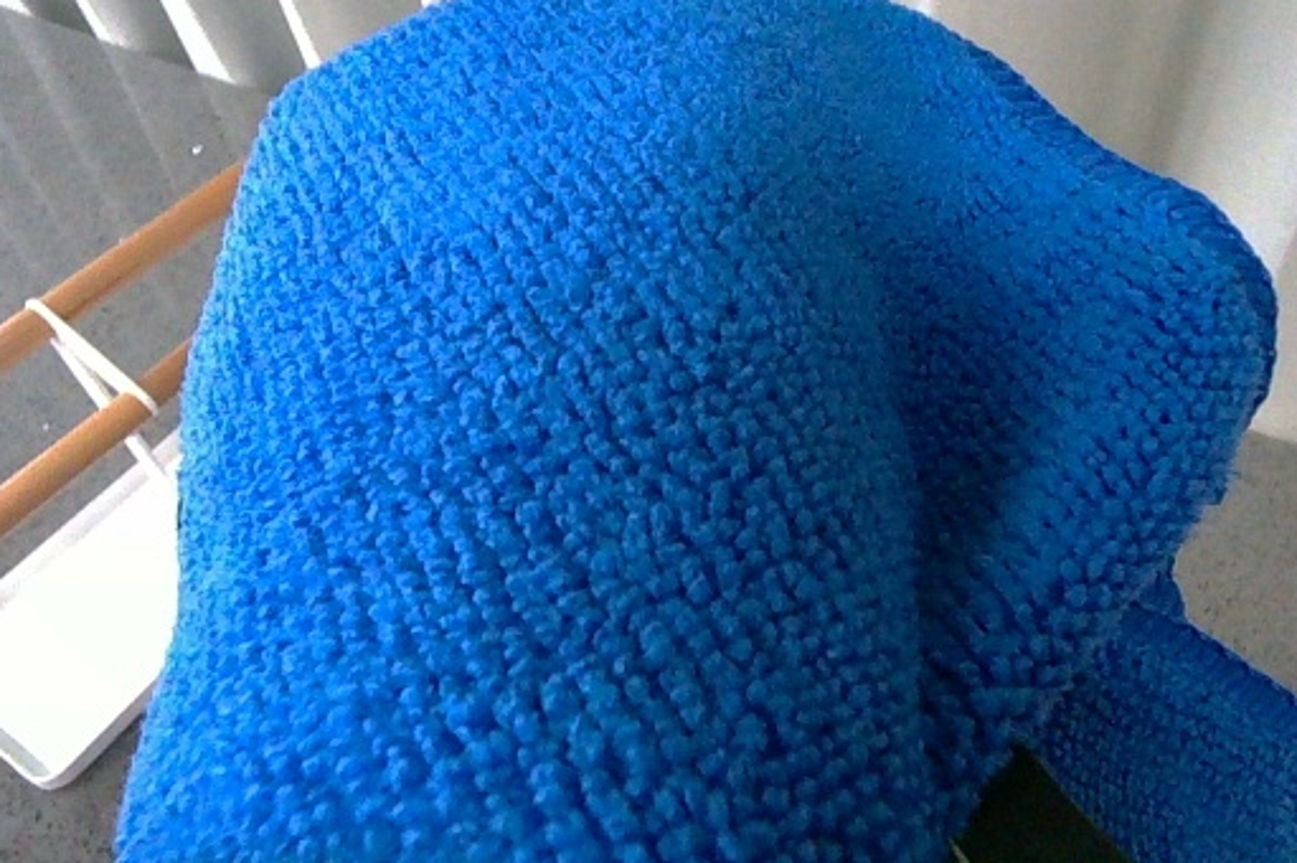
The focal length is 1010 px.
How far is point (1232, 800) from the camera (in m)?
0.101
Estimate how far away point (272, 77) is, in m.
0.745
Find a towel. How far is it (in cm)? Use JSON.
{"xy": [717, 420], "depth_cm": 6.5}
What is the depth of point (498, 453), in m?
0.065
